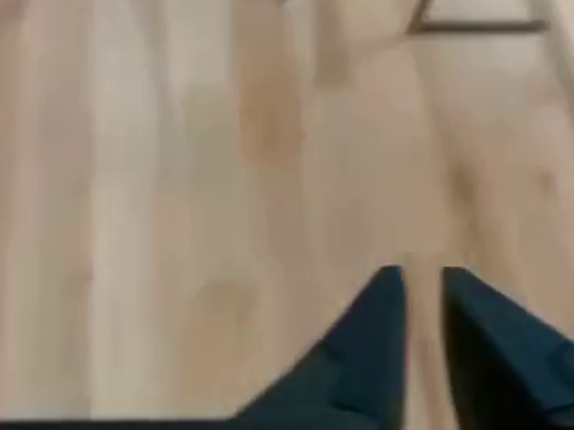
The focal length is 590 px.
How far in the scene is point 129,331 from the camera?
0.34 meters

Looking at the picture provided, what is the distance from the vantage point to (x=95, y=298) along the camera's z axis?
34.7cm

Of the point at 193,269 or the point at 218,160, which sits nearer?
the point at 193,269

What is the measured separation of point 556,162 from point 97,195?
1.037 ft

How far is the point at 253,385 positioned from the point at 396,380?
0.28 metres

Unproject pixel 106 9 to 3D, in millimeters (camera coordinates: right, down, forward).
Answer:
(-125, -144, 434)

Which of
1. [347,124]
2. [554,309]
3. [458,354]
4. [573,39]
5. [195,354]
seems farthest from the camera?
[347,124]

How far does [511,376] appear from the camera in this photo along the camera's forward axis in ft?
0.22

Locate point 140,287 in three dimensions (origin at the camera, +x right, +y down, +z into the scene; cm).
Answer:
(-8.1, 4.1, 35.2)

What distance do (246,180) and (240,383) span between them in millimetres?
126

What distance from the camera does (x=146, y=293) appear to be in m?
0.35

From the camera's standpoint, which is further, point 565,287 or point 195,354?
point 565,287

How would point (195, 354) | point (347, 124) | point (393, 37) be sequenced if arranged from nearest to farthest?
point (195, 354) < point (347, 124) < point (393, 37)

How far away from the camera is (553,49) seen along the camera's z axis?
10.91 inches

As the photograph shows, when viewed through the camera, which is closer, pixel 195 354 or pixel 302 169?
pixel 195 354

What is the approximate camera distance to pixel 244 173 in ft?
1.28

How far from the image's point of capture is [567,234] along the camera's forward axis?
391mm

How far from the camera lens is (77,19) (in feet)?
1.40

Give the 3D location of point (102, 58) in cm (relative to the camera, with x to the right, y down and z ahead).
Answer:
(-12.1, -10.5, 41.6)

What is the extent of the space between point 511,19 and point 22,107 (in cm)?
37.3

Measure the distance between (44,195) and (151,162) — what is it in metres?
0.06

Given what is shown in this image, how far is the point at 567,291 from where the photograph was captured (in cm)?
37.3

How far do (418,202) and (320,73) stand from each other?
0.394 feet
